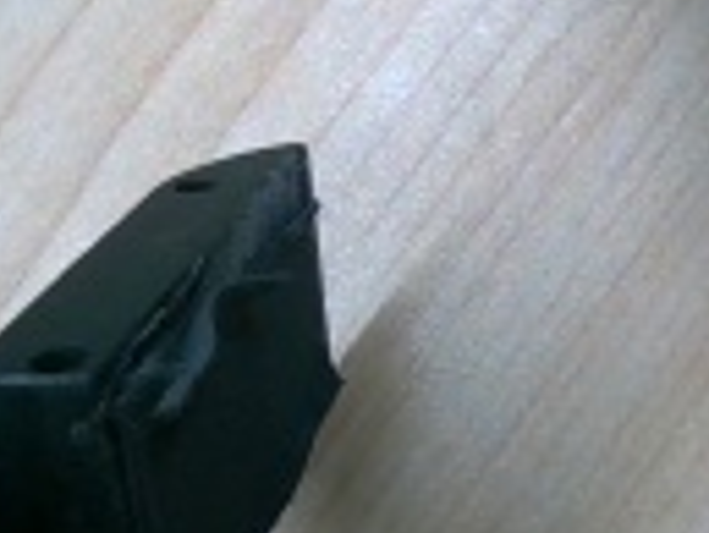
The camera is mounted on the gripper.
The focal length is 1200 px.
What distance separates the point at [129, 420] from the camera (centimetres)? 6.9 centimetres
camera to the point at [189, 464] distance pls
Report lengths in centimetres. 7.4 centimetres
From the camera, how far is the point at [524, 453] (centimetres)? 10.2 centimetres
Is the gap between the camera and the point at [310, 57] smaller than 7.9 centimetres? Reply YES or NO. NO
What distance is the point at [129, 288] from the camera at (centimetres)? 7.6 centimetres
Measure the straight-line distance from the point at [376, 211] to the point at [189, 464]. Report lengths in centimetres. 4.4 centimetres
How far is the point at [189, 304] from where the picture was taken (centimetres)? 7.7 centimetres
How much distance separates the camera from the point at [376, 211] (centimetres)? 11.3 centimetres
